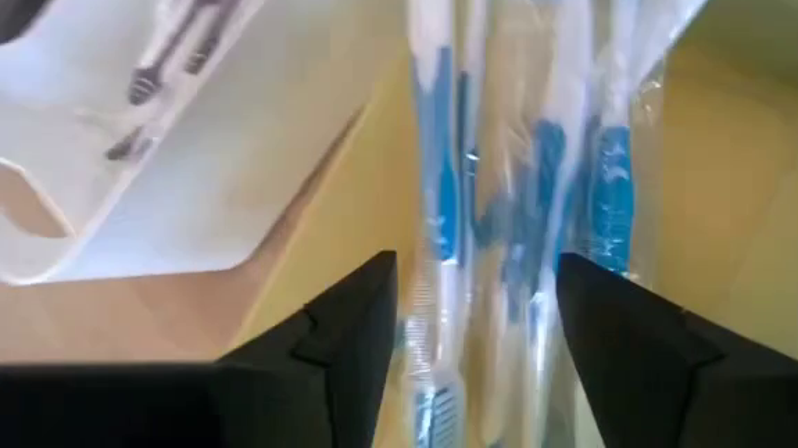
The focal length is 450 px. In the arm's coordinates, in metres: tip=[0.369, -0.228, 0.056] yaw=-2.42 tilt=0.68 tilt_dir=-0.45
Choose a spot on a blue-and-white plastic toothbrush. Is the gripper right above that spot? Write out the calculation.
Blue-and-white plastic toothbrush: pixel (433, 328)
Spot straight below the gripper: (499, 280)
Offset right in the picture ~ -0.020 m
Offset up in the picture ~ -0.014 m
Picture right, in the arm's axes = (cos(yaw), sin(yaw)) = (cos(-2.42), sin(-2.42)) = (-0.751, -0.661)
Picture up, in the arm's axes = (-sin(yaw), cos(yaw)) = (0.661, -0.751)
Move = offset right * picture right + offset up * picture up = -0.020 * (-0.751, -0.661) + (-0.014) * (0.661, -0.751) = (0.006, 0.024) m
New position = tip + move = (0.369, -0.228) + (0.006, 0.024) = (0.375, -0.204) m
Length of the move = sqrt(0.006**2 + 0.024**2) = 0.025 m
Lined up (within 0.02 m)? 0.025 >= 0.02, so no
